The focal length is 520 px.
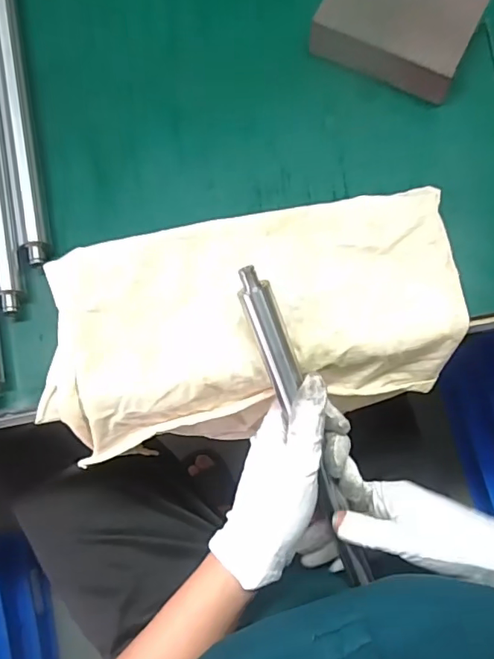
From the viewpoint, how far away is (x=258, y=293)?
29.1 centimetres

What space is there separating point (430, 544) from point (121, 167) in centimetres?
31.6

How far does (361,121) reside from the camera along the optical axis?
36.6 centimetres

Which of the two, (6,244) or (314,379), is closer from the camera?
(314,379)

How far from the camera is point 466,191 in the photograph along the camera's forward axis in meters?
0.355

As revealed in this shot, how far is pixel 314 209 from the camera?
0.333 meters

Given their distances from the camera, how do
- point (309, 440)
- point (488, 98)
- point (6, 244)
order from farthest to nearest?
point (488, 98), point (6, 244), point (309, 440)

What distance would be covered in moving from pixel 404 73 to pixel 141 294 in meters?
0.222

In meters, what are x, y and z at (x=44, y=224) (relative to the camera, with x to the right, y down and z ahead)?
(-0.126, -0.062, 0.343)

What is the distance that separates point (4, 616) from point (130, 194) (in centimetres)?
73.2

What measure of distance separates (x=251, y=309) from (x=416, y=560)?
0.639 feet

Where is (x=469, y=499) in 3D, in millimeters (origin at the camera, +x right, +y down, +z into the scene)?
(444, 338, 974)

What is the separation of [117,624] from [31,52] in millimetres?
424

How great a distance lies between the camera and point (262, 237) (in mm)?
332

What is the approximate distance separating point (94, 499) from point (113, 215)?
0.851 ft

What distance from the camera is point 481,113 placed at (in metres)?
0.368

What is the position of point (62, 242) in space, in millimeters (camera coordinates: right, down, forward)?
(-114, -51, 341)

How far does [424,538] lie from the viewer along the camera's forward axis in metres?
0.321

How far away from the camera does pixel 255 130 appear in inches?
14.23

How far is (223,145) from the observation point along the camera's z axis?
359 mm

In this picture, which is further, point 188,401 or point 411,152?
point 411,152

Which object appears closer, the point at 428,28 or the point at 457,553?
the point at 457,553

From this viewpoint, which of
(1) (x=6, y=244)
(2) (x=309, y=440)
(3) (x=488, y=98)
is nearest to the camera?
(2) (x=309, y=440)
